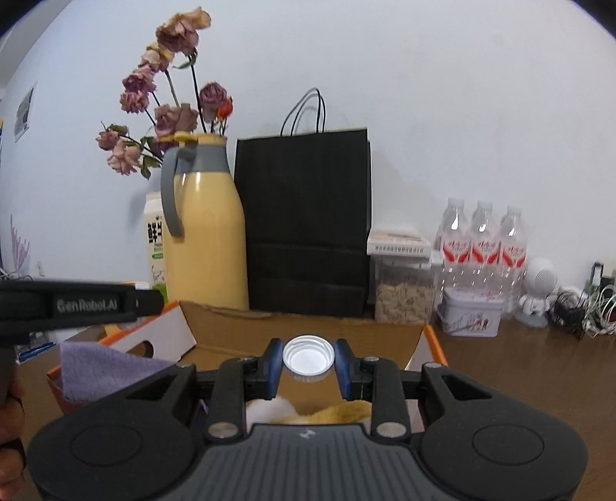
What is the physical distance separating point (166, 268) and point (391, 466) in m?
0.444

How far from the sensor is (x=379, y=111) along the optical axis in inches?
19.54

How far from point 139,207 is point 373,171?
0.654 m

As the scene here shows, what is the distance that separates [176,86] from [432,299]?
0.808 meters

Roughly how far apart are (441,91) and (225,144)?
1.438 feet

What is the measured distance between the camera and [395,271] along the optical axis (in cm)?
44.0

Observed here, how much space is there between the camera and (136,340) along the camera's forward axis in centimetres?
28.2

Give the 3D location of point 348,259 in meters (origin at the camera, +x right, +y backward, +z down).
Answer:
(0.066, -0.470, -0.030)

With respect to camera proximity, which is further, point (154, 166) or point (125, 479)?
point (154, 166)

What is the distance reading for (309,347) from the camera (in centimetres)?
12.9

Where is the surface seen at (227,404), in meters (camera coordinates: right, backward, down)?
(-0.021, -0.067, 0.033)

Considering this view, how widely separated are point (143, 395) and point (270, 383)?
43 millimetres

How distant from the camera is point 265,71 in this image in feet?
1.738

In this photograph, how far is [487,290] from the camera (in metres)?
0.464

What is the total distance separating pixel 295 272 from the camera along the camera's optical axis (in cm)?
50.6

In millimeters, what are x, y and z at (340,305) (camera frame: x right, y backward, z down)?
(56, -490, 46)

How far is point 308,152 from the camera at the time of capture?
0.456 meters

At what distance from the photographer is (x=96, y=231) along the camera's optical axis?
2.637ft

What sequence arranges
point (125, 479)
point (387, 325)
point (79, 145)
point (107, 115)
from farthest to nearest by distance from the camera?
point (79, 145) → point (107, 115) → point (387, 325) → point (125, 479)

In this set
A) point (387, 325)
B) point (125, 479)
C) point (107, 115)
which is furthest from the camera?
point (107, 115)

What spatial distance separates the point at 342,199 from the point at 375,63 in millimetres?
335

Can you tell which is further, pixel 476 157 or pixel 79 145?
pixel 79 145

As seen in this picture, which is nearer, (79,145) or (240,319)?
(240,319)
